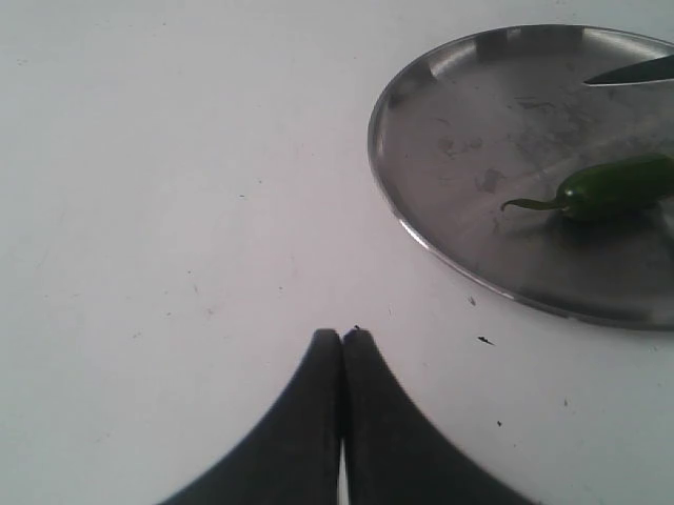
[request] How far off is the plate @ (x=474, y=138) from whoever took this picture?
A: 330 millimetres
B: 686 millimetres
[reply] A
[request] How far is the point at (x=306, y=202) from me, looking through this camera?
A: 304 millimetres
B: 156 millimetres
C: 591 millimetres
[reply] A
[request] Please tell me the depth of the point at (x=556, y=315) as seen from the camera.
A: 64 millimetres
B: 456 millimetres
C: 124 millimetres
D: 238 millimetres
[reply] D
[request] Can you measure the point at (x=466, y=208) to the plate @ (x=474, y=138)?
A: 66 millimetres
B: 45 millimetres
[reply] A
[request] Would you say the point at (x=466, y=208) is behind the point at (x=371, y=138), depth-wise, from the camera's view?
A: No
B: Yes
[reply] A
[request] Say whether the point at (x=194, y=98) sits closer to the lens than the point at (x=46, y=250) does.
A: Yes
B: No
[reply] B
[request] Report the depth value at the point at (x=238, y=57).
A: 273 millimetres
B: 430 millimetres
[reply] B
